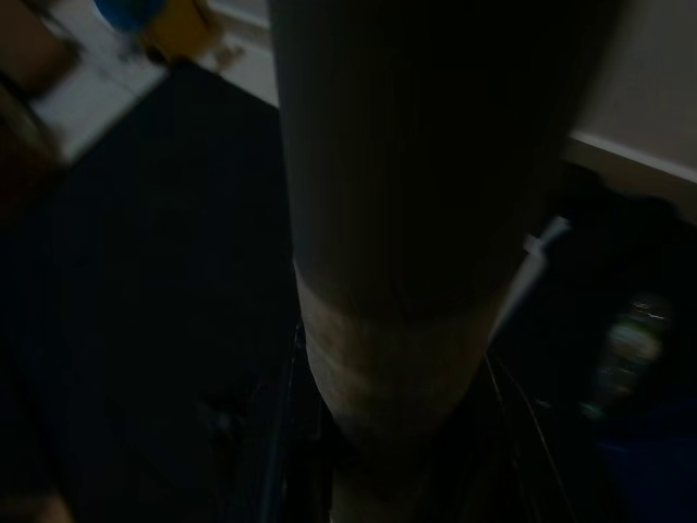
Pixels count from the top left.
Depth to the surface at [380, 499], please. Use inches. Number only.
2.9
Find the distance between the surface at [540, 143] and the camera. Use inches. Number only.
1.8
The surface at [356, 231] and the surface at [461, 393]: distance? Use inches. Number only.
1.2
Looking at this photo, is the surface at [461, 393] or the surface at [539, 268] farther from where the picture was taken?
surface at [539, 268]
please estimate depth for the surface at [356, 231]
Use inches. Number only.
2.1
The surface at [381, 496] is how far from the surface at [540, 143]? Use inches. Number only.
2.4
